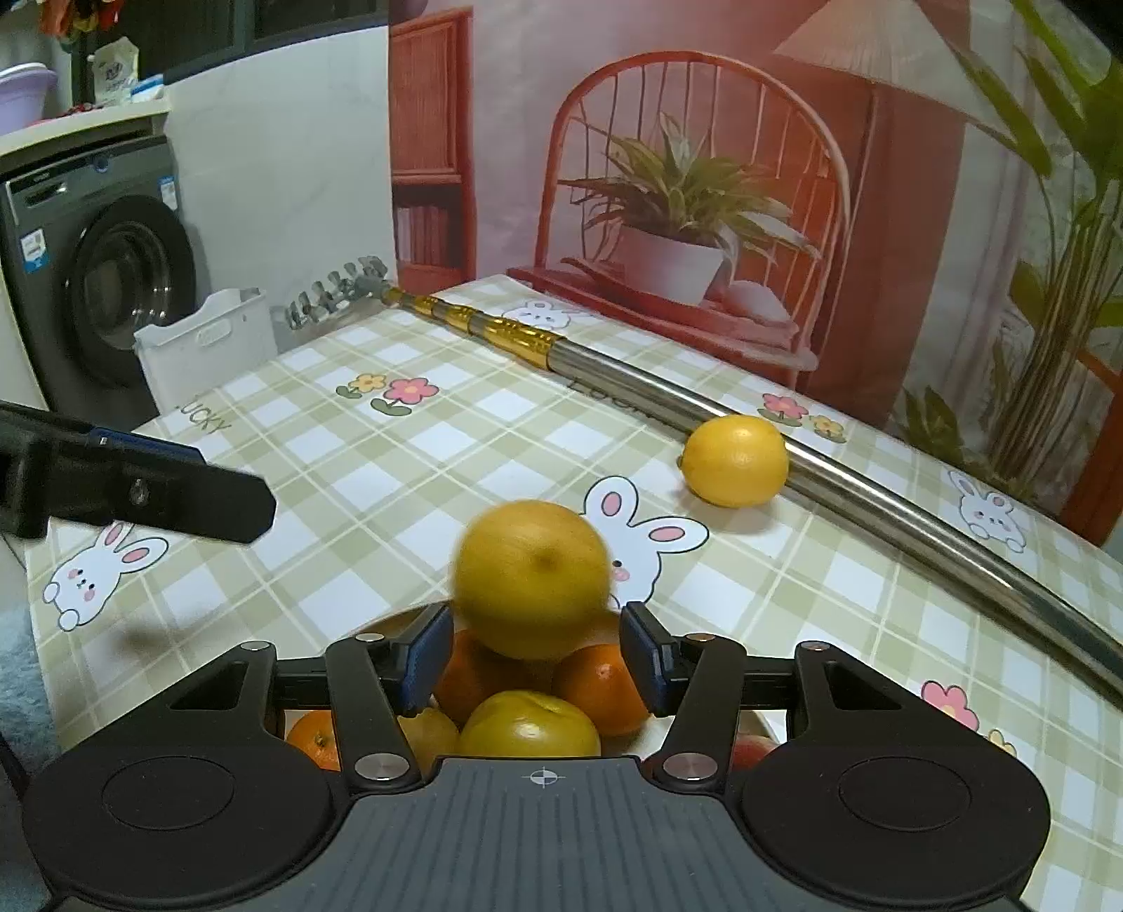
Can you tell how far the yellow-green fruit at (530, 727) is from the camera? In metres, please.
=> 0.146
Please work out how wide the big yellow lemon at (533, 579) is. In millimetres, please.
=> 46
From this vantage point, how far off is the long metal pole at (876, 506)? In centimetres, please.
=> 27.0
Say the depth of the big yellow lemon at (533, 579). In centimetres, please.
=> 13.6
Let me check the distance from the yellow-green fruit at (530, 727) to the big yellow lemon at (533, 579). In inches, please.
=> 1.9
